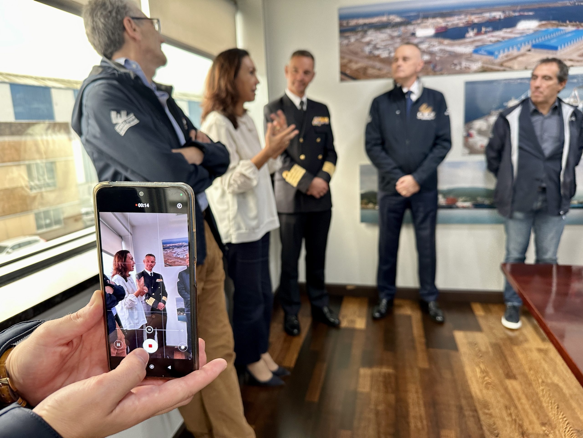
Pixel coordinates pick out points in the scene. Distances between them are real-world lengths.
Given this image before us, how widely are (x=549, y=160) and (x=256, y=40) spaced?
2.26m

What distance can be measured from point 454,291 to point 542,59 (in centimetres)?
177

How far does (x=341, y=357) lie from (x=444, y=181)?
1574mm

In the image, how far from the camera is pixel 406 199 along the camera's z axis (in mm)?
2988

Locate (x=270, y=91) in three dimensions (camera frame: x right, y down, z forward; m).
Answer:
(-0.17, -1.04, 3.39)

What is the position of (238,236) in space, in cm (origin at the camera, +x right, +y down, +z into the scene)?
(-26, 8, 200)

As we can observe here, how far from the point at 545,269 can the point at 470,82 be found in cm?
173

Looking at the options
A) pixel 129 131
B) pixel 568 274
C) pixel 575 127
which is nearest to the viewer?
pixel 129 131

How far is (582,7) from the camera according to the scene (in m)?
2.78

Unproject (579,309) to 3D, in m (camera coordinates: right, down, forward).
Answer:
(0.97, 0.30, 1.39)

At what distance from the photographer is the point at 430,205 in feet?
9.69

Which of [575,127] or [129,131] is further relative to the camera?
[575,127]

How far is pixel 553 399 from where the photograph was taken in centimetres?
204

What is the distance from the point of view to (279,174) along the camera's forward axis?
2.85 m

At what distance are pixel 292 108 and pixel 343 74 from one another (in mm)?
680

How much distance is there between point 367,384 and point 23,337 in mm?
1866

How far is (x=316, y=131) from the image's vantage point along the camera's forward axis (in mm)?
2840

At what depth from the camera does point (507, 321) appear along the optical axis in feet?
9.39

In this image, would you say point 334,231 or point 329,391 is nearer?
point 329,391

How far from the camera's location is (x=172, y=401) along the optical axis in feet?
2.21

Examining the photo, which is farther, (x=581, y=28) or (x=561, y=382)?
(x=581, y=28)

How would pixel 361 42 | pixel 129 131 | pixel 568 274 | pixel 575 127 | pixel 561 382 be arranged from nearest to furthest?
pixel 129 131
pixel 568 274
pixel 561 382
pixel 575 127
pixel 361 42

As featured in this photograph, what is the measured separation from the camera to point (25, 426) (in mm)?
521
